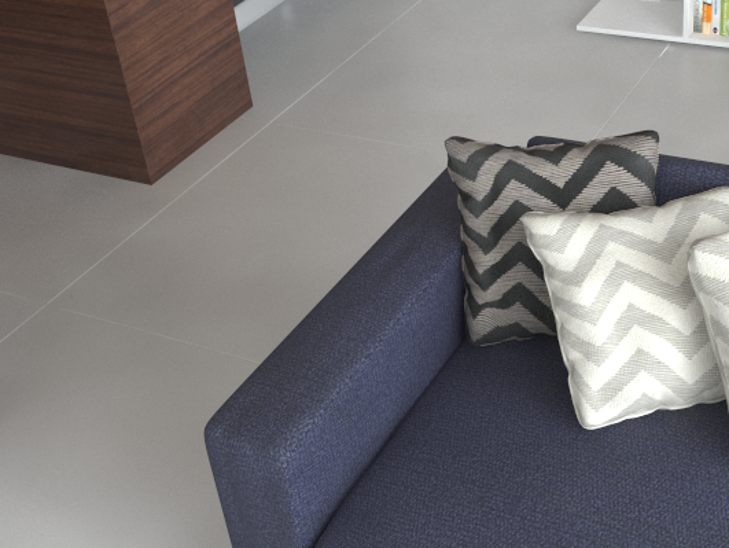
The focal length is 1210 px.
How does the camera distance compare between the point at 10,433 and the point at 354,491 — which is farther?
the point at 10,433

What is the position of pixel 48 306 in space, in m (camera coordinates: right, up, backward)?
(-0.84, -0.09, -3.29)

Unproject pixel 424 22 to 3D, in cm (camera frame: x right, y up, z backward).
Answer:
(23, 95, -456)

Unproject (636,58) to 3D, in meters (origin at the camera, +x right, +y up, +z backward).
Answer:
(0.93, 0.74, -4.10)

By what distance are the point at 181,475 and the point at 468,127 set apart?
164cm

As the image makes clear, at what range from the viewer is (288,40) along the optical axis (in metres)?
4.58

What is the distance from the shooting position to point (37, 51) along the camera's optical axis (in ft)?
12.1

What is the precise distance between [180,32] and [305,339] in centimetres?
185

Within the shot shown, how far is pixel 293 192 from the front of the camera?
3627mm

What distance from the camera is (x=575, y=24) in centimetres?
439

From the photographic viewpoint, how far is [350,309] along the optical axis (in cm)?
222

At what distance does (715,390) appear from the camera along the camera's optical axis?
6.96 feet

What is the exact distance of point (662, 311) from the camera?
2119mm

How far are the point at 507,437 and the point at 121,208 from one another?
1873 mm

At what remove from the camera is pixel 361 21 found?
183 inches

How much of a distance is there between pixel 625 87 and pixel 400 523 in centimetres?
229

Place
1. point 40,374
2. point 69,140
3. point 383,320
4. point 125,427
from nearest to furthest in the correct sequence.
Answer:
1. point 383,320
2. point 125,427
3. point 40,374
4. point 69,140

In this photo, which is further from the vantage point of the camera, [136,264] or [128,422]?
[136,264]

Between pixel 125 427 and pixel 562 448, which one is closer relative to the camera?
pixel 562 448

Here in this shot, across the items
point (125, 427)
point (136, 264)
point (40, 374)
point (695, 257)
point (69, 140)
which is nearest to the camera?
point (695, 257)

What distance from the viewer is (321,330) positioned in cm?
219

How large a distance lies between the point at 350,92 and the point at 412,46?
0.40 meters

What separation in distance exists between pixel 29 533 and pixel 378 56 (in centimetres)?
233
